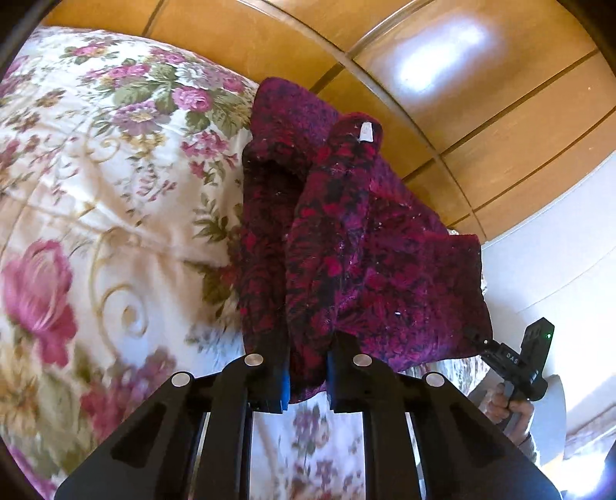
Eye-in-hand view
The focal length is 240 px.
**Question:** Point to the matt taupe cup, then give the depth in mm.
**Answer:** I don't see the matt taupe cup anywhere in the frame.

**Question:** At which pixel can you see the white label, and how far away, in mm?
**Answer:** (365, 133), 124 mm

